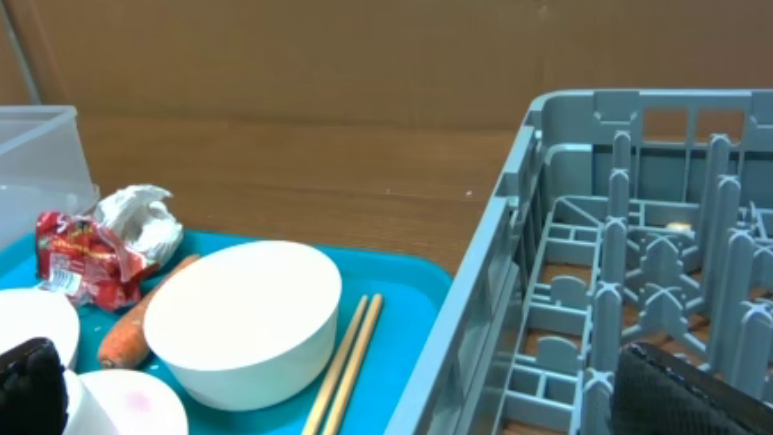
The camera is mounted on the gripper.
<question>Which is nearer the gripper, the white bowl seen at 241,320 or the red shiny snack wrapper seen at 89,270? Use a full sentence.</question>
<answer>Of the red shiny snack wrapper seen at 89,270 and the white bowl seen at 241,320, the manipulator's fingertips sit nearer to the white bowl.</answer>
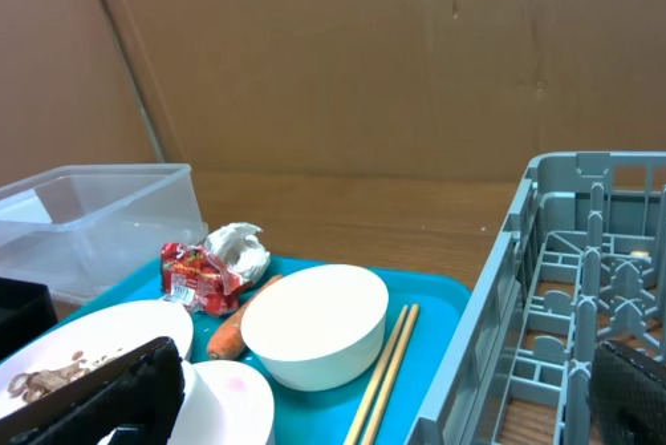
<question>Which is nearer the gripper, the red shiny snack wrapper seen at 200,286 or the white bowl seen at 313,323? Use a full sentence.</question>
<answer>Of the white bowl seen at 313,323 and the red shiny snack wrapper seen at 200,286, the manipulator's fingertips sit nearer to the white bowl.</answer>
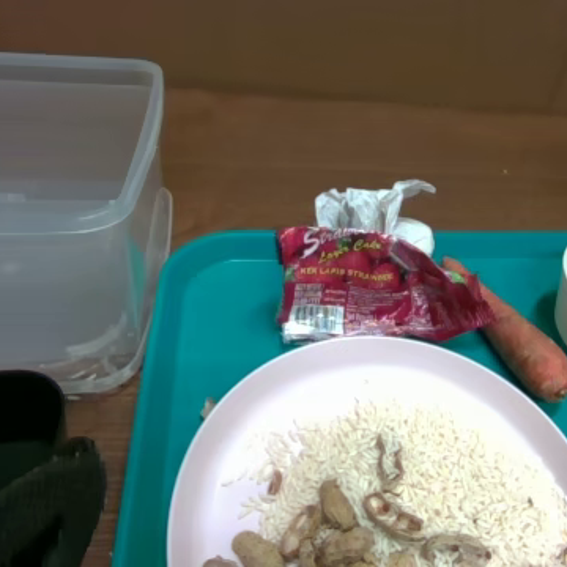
<question>Which is nearer the gripper, the white plate seen at 307,386 or the teal tray seen at 213,339? Use a full sentence.</question>
<answer>Of the teal tray seen at 213,339 and the white plate seen at 307,386, the manipulator's fingertips sit nearer to the white plate.</answer>
